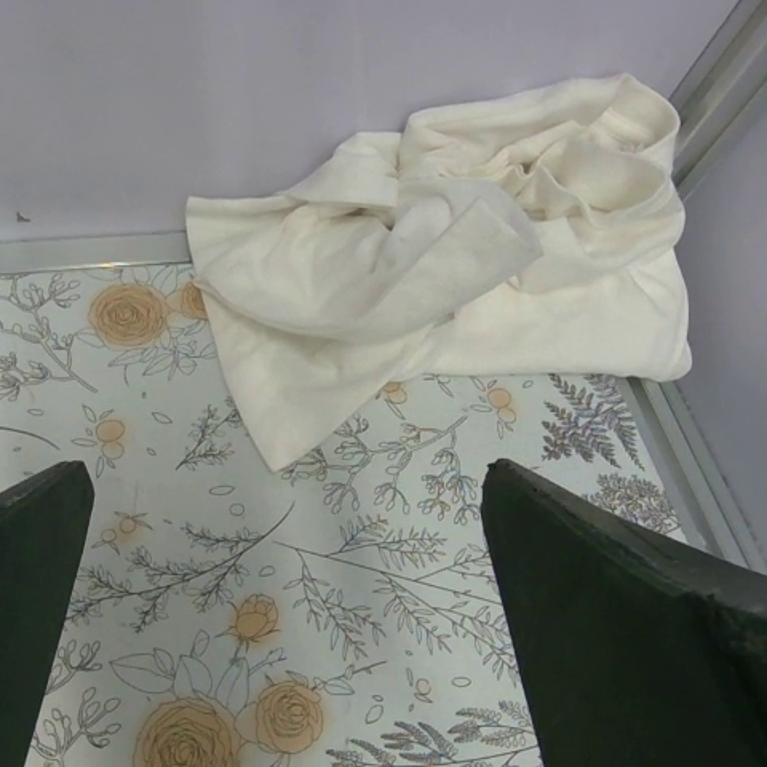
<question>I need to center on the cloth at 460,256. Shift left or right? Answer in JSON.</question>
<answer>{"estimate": "right"}</answer>
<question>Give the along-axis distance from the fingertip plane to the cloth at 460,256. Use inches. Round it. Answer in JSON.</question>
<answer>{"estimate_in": 5}</answer>
